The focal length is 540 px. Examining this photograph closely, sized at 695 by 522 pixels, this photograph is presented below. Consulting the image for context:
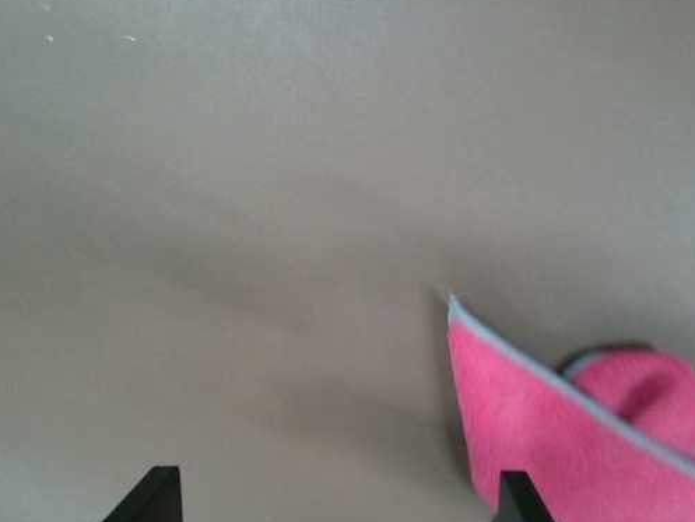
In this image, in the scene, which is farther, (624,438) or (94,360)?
(94,360)

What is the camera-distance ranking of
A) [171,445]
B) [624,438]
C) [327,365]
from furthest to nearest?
[171,445], [327,365], [624,438]

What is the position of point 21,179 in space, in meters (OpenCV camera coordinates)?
(-0.162, -0.040, 0.281)

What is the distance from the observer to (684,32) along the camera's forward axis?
9.05 inches

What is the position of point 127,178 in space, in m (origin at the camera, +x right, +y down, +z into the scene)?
(-0.108, -0.040, 0.274)

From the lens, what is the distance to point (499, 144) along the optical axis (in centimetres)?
24.9

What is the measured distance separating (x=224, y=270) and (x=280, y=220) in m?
0.039

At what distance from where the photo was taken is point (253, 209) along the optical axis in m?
0.270

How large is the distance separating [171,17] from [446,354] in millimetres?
207

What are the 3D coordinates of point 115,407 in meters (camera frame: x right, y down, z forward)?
(-0.128, 0.081, 0.303)

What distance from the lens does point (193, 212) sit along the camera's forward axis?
273 millimetres

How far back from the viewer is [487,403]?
25.8 cm

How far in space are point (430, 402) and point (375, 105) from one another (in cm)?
15.2

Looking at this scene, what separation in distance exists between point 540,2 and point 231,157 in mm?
157

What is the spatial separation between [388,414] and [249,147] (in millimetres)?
153

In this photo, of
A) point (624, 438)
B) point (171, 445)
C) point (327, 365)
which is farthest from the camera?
point (171, 445)

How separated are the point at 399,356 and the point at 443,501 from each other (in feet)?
0.295

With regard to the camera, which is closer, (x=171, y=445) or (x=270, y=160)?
(x=270, y=160)

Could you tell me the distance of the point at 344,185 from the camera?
262 mm

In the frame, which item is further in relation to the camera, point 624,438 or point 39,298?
point 39,298

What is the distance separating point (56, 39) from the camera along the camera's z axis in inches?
10.39

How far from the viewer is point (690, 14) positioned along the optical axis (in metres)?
0.228

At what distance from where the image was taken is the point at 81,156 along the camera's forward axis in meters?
0.274
